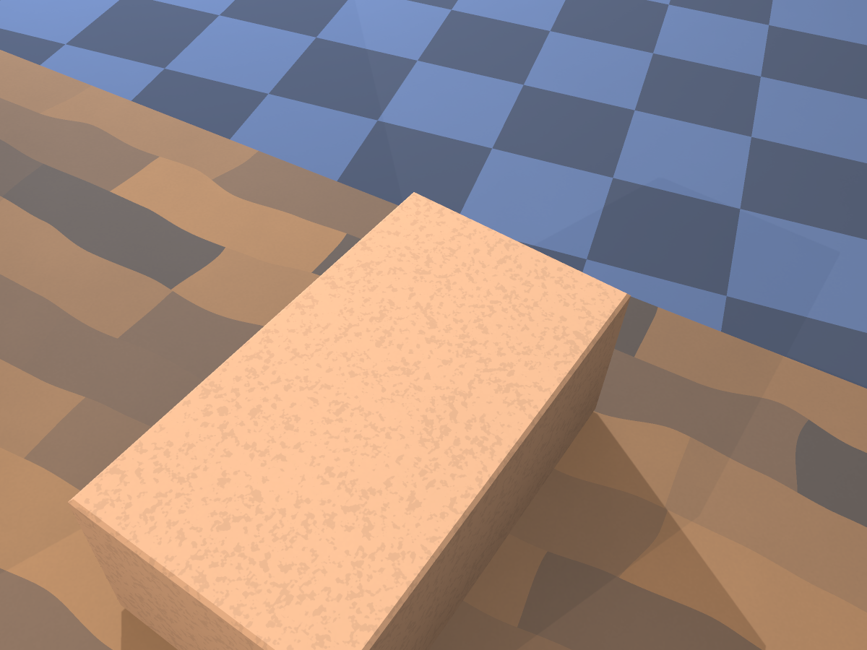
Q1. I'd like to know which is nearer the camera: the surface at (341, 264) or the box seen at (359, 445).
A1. the box seen at (359, 445)

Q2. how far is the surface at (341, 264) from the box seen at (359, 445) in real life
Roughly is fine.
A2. 5 centimeters

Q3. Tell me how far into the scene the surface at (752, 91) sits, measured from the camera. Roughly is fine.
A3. 33 centimeters

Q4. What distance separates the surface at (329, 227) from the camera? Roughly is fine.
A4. 27 centimeters

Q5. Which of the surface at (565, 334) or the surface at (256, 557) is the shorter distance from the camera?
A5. the surface at (256, 557)

